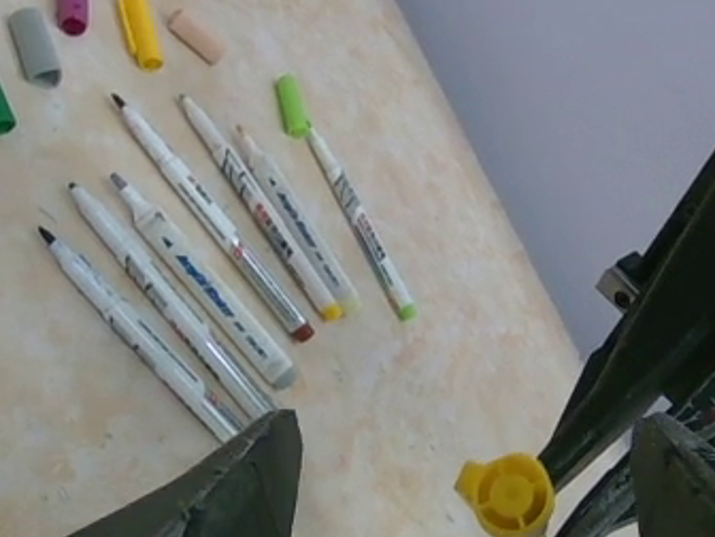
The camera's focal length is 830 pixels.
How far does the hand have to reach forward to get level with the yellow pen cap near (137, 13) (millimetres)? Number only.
281

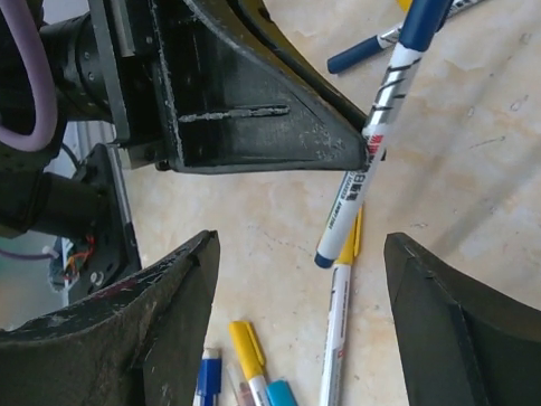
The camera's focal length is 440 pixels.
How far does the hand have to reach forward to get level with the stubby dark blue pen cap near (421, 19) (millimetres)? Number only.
47

